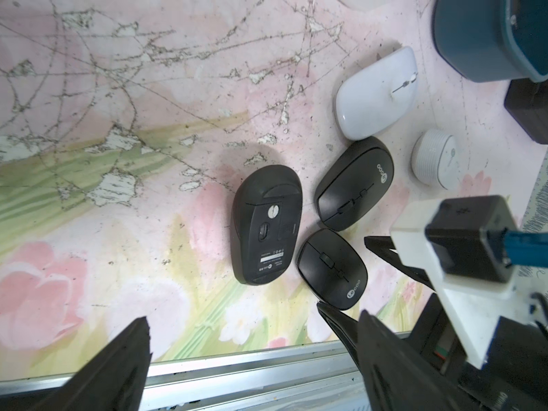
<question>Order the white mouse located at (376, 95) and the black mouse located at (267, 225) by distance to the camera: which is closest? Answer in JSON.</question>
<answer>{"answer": "black mouse"}</answer>
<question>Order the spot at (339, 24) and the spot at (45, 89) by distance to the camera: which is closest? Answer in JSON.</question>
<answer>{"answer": "spot at (45, 89)"}</answer>
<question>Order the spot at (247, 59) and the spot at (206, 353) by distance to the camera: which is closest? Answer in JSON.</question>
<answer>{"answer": "spot at (247, 59)"}</answer>
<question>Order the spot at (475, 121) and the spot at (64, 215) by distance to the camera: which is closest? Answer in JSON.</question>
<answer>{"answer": "spot at (64, 215)"}</answer>
